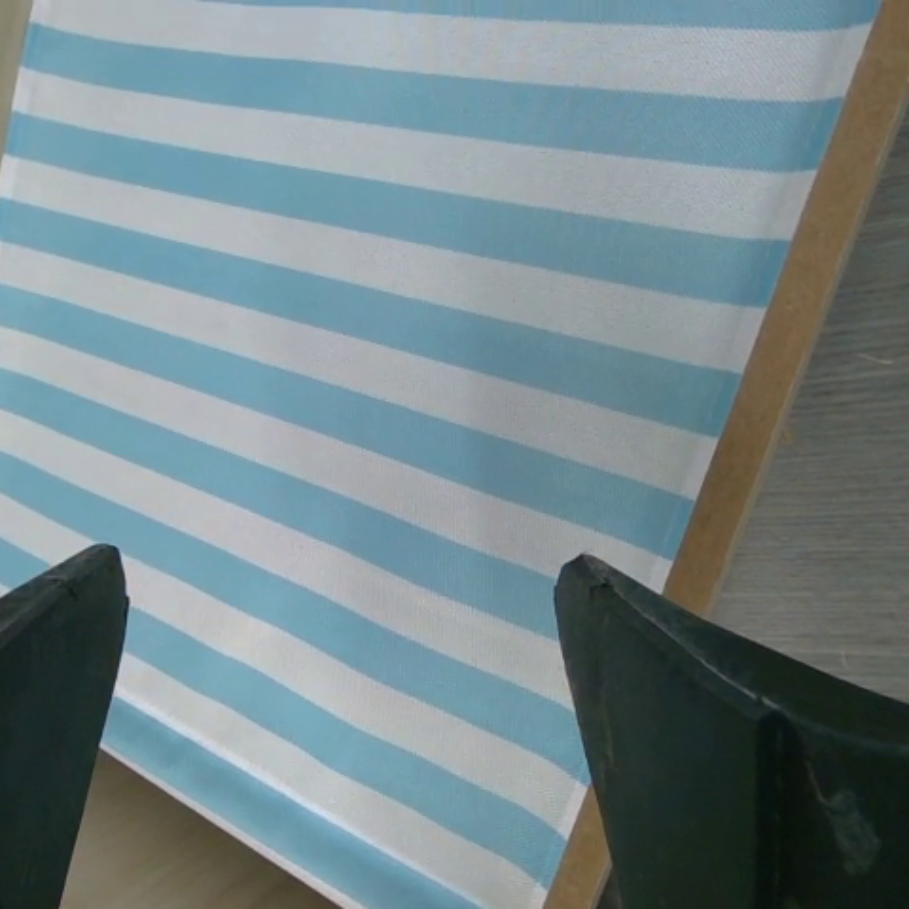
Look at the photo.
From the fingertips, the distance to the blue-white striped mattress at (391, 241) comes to 181 mm.
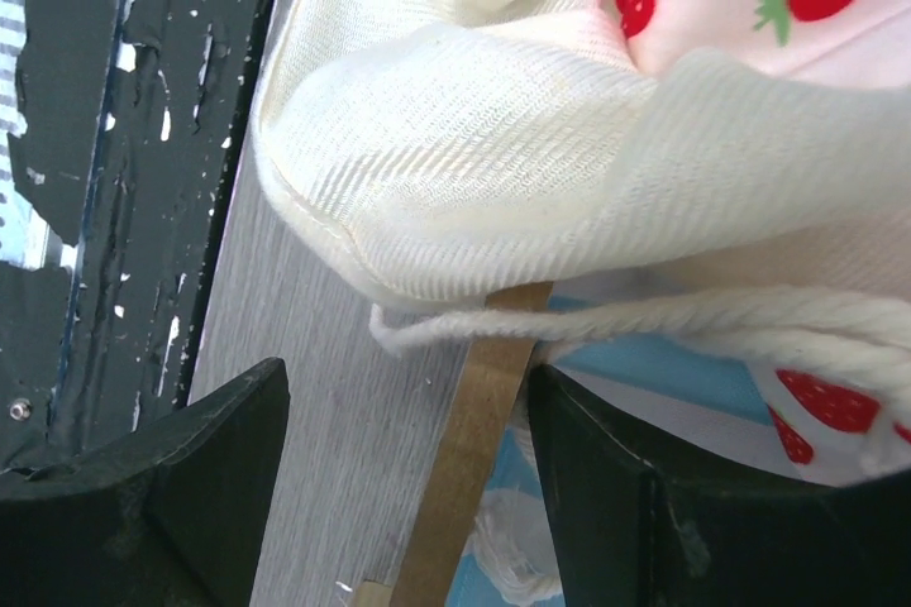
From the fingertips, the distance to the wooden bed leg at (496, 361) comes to 41 mm.
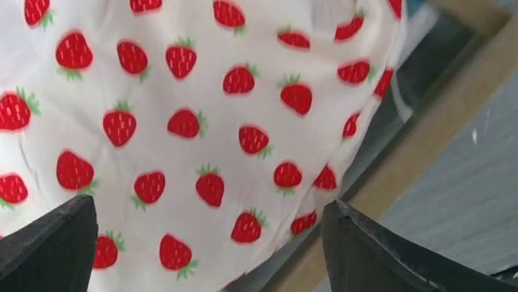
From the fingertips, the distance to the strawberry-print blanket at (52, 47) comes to 108 mm.
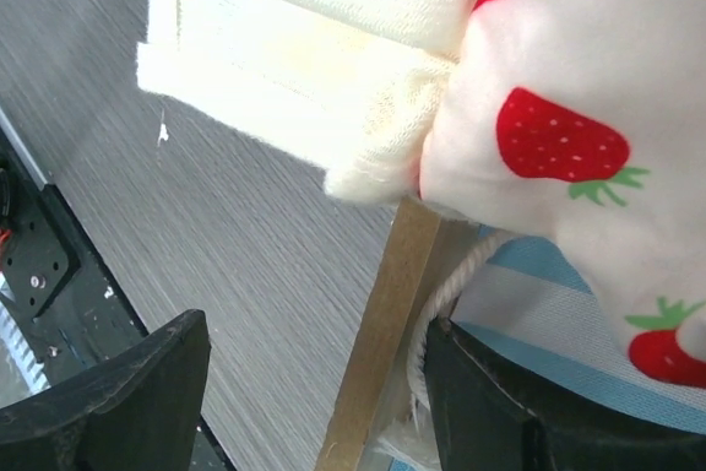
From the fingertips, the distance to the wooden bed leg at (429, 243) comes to 46 mm.
